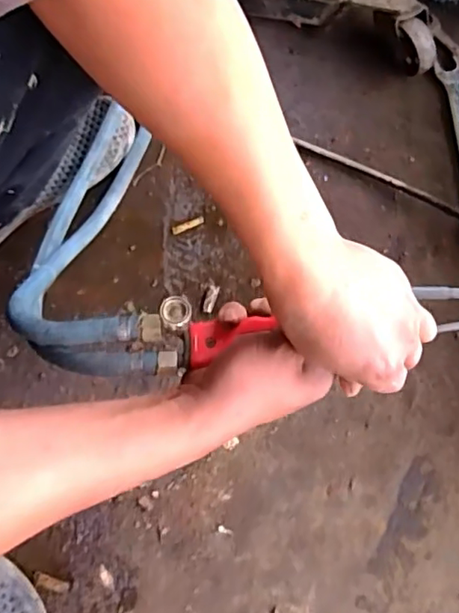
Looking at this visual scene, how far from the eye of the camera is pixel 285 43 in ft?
2.315

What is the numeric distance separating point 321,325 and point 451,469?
35.7 centimetres

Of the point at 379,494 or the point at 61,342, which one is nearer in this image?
the point at 61,342

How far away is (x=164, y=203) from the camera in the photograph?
2.243 feet

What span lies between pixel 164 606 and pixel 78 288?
33.2 cm

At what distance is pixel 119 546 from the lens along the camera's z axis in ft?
2.042

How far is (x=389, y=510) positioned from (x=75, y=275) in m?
0.423

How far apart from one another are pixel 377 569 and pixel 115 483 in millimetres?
340

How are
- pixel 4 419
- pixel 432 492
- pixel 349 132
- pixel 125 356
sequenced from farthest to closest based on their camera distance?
pixel 349 132
pixel 432 492
pixel 125 356
pixel 4 419

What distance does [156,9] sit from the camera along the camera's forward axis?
9.69 inches

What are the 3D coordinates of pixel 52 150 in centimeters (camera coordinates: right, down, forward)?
(-15.9, -14.6, 53.2)

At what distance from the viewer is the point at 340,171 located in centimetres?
67.3

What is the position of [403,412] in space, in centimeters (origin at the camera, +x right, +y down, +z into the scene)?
(18.9, 11.1, 61.4)

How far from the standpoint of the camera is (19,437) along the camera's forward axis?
37.4cm

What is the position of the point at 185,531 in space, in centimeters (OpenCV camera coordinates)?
(-3.9, 22.0, 61.8)

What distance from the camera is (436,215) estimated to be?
652 millimetres

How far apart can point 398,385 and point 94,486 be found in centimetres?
20.4

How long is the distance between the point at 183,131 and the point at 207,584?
48.0cm

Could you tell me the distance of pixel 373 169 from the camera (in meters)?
0.659

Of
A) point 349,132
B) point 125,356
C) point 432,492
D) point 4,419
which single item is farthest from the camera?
point 349,132

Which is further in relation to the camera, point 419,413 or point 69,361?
point 419,413

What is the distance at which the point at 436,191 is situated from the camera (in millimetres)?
659
